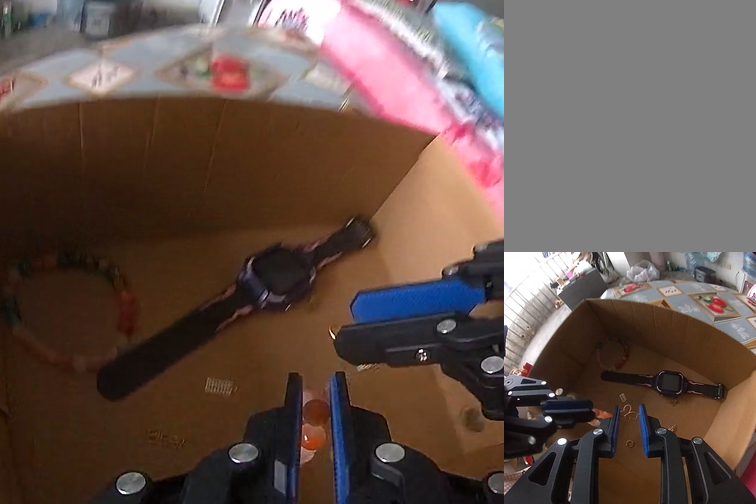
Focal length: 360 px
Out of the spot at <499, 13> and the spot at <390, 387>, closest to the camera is the spot at <390, 387>.
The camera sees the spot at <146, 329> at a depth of 0.22 metres.
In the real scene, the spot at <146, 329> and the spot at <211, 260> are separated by 0.07 metres, point to point.
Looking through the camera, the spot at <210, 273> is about 0.25 metres away.
